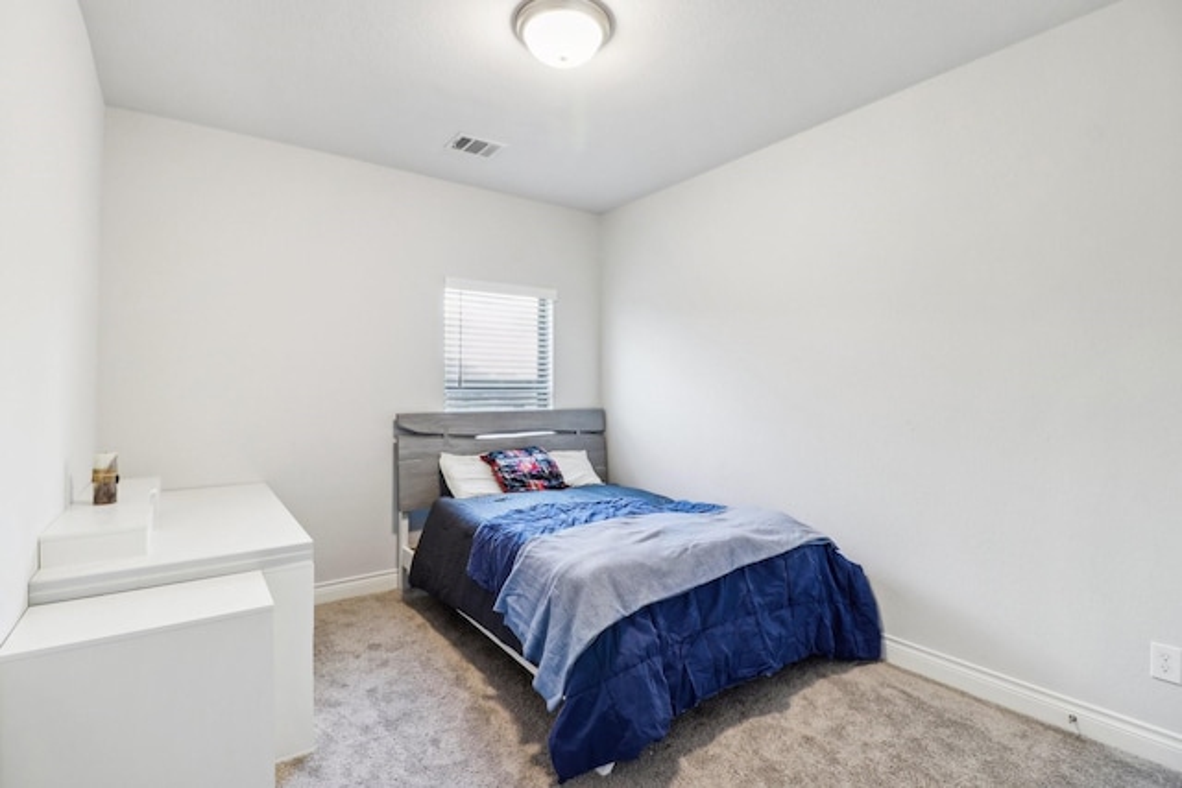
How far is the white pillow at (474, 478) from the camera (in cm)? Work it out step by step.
Edge pixels: (440, 453), (502, 492)
Real span ≈ 43.1 cm
Apparent span = √((502 - 440)² + (492 - 453)²) = 73 px
Focal length ≈ 580 px
Depth = focal length × real span / apparent span = 580 × 43.1 / 73 = 342.4 cm
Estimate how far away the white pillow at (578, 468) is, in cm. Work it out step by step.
Edge pixels: (549, 452), (602, 484)
Real span ≈ 41.8 cm
Apparent span = √((602 - 549)² + (484 - 452)²) = 62 px
Depth = focal length × real span / apparent span = 580 × 41.8 / 62 = 391.0 cm
